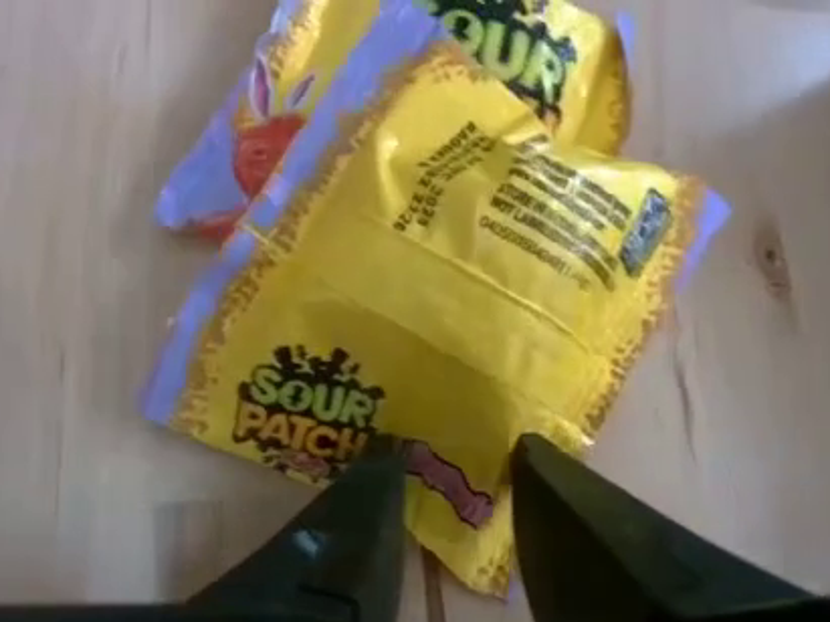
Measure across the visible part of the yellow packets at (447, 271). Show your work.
True span ≈ 6.6 cm
Edge pixels: (322, 483), (537, 120)
Span in the image = √((537 - 322)² + (483 - 120)²) = 422 px
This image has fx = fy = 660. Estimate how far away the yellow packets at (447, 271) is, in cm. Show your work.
Depth = focal length · true span / span in the image = 660 · 6.6 / 422 = 10.3 cm
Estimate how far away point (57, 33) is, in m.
0.12
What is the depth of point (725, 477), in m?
0.13
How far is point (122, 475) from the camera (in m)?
0.10
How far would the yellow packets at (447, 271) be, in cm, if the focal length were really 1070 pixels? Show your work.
Depth = focal length · true span / span in the image = 1070 · 6.6 / 422 = 16.7 cm
